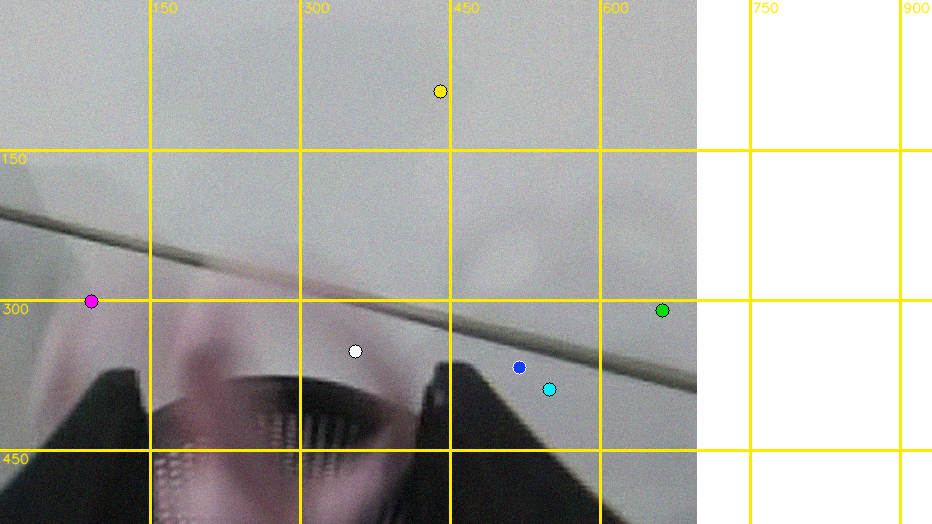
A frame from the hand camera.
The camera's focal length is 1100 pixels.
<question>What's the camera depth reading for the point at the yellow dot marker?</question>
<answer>Approximately 30.7 cm.</answer>
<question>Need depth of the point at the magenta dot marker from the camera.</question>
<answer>Approximately 33.2 cm.</answer>
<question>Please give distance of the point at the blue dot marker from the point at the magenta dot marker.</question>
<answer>Approximately 14.0 cm.</answer>
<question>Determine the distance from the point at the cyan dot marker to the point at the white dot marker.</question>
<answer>Approximately 5.2 cm.</answer>
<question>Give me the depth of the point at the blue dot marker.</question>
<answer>Approximately 25.5 cm.</answer>
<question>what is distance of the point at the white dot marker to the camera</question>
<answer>Approximately 27.9 cm.</answer>
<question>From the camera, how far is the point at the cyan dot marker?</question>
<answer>Approximately 25.0 cm.</answer>
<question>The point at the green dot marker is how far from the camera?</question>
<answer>Approximately 24.7 cm.</answer>
